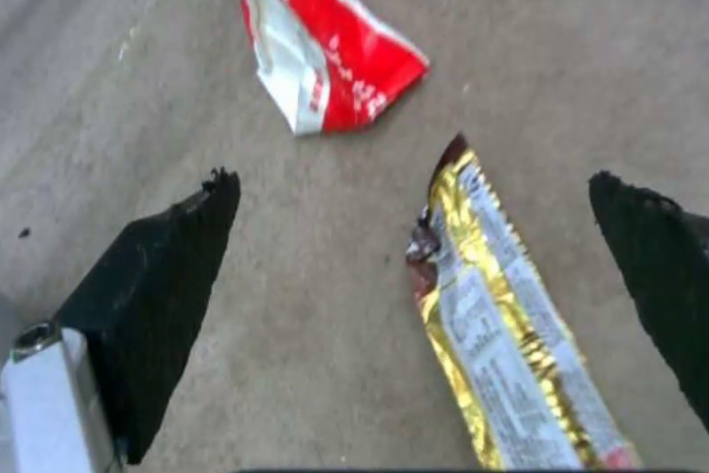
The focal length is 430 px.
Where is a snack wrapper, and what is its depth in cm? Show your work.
Position in the image: (533, 409)
Edge pixels: (438, 359), (549, 300)
Size in pixels = √((549 − 438)² + (359 − 300)²) = 126 px
True size ≈ 7.0 cm
Depth = focal length × true size ÷ size in pixels = 430 × 7.0 ÷ 126 = 23.9 cm
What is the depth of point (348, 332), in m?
0.284
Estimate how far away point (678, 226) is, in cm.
9.2
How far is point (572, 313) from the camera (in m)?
0.250
